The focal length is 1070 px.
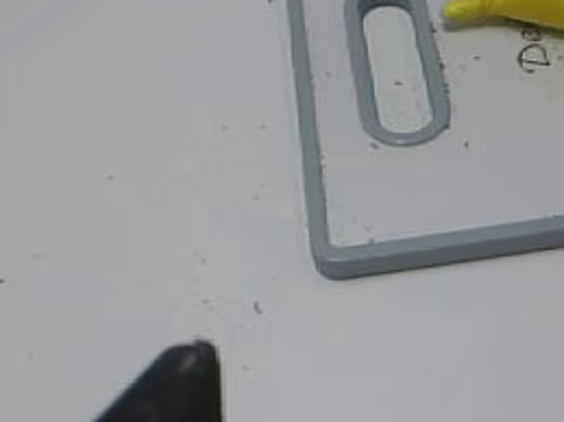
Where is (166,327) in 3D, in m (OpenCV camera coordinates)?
(-0.045, 0.045, 0.429)

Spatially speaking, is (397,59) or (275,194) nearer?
(275,194)

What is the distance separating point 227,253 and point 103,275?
5.1 centimetres

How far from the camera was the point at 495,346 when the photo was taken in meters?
0.402

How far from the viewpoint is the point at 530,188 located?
439 millimetres

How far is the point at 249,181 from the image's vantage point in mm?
469

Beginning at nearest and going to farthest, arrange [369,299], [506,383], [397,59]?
[506,383] < [369,299] < [397,59]

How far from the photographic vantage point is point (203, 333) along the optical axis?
0.425 m

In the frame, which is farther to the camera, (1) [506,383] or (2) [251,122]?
(2) [251,122]

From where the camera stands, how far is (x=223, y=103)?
19.74 inches

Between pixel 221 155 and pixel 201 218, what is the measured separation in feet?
0.117

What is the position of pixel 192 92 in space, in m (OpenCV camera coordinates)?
(-0.042, -0.056, 0.508)

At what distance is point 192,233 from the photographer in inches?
17.96

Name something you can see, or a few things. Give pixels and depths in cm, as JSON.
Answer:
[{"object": "cutting board", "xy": [556, 225], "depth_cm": 42.4}, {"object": "slotted handle", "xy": [399, 59], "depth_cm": 49.9}]

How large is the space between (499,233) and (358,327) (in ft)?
0.224

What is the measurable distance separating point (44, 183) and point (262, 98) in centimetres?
10.4

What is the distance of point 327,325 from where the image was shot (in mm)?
419

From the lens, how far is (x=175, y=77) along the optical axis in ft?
1.697
